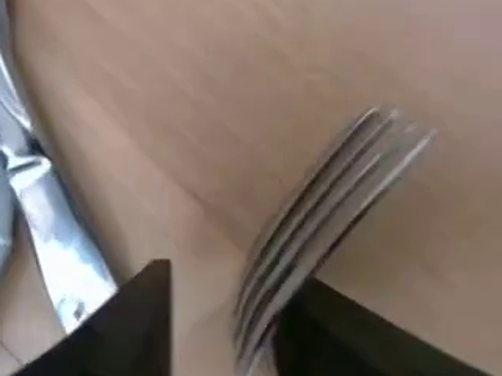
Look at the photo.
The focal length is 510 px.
Operator: Image-frame direction for moving the utensil seen at [79, 282] into line with the gripper: left or right? Format: JSON
Robot: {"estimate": "right"}
Operator: To close up the space between the gripper and the fork seen at [364, 162], which way should the gripper move sideways? Format: JSON
Robot: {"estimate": "right"}
Operator: Relative to the photo, should the utensil seen at [79, 282] be pushed down or up so it arrives at the fork seen at [364, 162]? Format: JSON
Robot: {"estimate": "up"}
